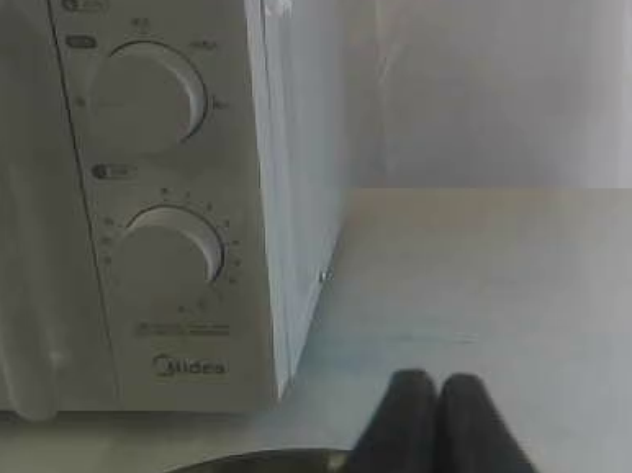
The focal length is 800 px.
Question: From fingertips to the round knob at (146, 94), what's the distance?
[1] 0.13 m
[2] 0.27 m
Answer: 2

